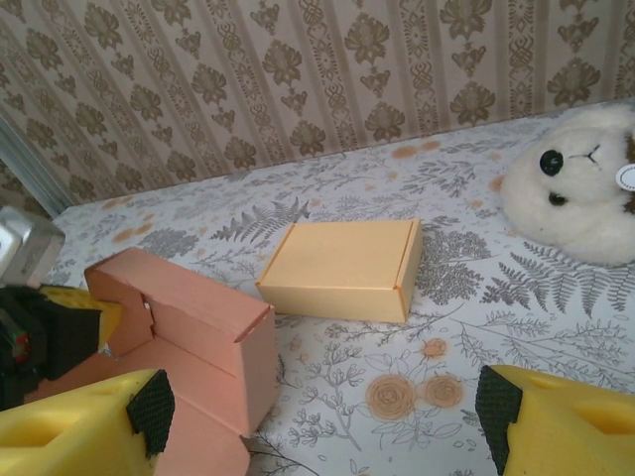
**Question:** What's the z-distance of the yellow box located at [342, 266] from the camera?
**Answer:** roughly 38 centimeters

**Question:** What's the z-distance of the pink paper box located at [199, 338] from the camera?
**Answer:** roughly 33 centimeters

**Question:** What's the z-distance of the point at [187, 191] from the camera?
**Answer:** roughly 74 centimeters

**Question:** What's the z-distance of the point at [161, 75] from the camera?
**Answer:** roughly 68 centimeters

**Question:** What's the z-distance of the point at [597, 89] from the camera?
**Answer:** roughly 57 centimeters

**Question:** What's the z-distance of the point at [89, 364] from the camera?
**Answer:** roughly 31 centimeters

